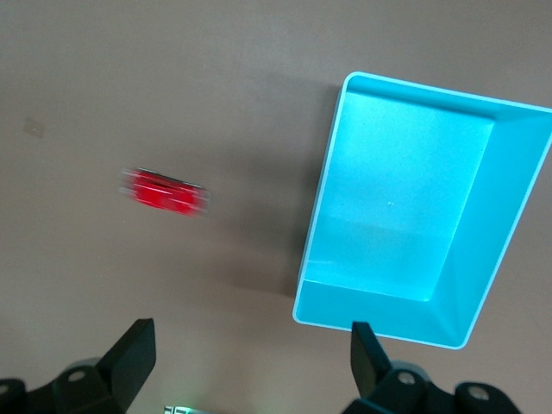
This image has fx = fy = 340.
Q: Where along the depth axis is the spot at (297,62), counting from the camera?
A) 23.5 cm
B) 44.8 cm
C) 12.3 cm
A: B) 44.8 cm
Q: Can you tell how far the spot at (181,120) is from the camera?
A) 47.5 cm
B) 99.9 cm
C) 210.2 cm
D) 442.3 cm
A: A) 47.5 cm
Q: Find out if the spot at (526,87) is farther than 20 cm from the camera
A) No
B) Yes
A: B) Yes
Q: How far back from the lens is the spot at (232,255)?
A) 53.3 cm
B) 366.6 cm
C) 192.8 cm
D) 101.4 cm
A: A) 53.3 cm
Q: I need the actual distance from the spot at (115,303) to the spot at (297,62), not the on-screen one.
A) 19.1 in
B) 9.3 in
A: A) 19.1 in
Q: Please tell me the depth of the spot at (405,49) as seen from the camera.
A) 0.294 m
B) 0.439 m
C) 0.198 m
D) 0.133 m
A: B) 0.439 m
